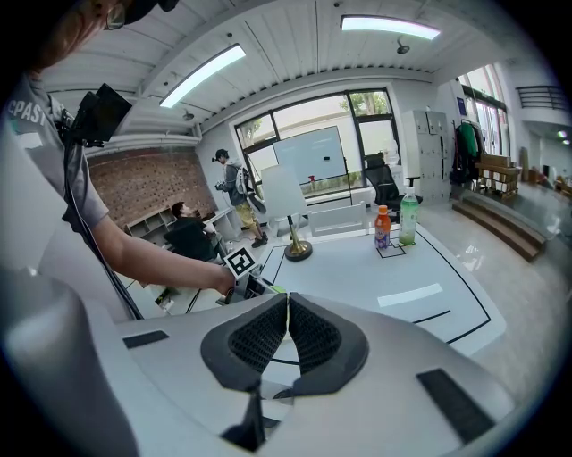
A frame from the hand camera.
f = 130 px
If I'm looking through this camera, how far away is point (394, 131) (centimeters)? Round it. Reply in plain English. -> The distance from the camera to point (394, 131) is 208 centimeters.
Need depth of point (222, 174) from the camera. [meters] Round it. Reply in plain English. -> From the lens, point (222, 174) is about 3.02 meters away.
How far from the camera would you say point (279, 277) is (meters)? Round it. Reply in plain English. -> Point (279, 277) is at a depth of 0.51 meters.
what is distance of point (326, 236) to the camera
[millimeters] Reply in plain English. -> From the lens, point (326, 236) is about 675 millimeters away.
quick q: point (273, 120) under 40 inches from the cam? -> No
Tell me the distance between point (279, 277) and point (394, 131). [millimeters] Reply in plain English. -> The actual distance between point (279, 277) and point (394, 131) is close to 3654 millimeters.
